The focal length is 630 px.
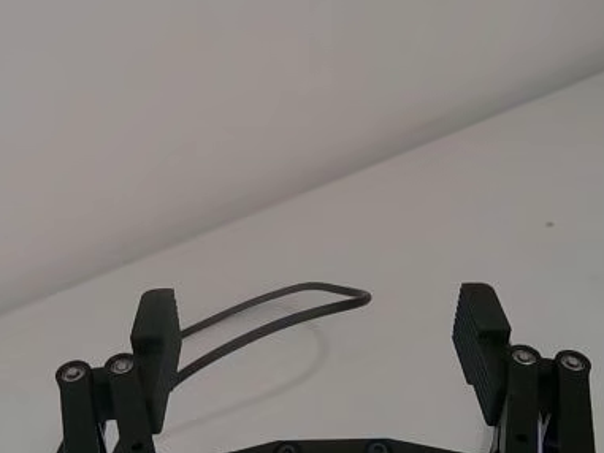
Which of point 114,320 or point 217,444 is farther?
point 114,320

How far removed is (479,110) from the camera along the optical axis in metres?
0.654

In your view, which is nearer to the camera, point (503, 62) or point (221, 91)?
point (221, 91)

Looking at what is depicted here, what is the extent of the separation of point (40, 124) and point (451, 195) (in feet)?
1.107

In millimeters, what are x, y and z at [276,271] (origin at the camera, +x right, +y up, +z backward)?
(-20, -37, -499)

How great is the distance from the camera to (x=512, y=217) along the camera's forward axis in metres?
0.500

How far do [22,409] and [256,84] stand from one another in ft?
1.039

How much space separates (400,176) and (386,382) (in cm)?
25.9

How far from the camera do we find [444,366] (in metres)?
0.385

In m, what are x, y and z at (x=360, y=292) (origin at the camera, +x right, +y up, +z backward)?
(0.043, -0.049, -0.456)

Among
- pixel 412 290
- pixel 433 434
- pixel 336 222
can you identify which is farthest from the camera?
pixel 336 222

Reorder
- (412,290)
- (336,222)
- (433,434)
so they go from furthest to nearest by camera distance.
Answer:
(336,222) > (412,290) > (433,434)

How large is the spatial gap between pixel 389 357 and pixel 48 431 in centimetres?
24.3

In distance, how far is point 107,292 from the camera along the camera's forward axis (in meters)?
0.526

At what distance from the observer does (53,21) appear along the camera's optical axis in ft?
1.493

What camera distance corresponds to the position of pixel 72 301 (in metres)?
0.520

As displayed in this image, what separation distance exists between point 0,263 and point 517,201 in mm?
419

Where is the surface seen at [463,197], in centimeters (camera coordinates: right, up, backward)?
(13.9, 2.4, -54.0)

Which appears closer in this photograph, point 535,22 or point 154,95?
point 154,95

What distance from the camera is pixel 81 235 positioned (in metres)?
0.506

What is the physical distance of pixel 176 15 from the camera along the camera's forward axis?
0.492 metres

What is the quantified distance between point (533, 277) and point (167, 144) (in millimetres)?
303

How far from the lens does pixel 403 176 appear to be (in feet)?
1.948
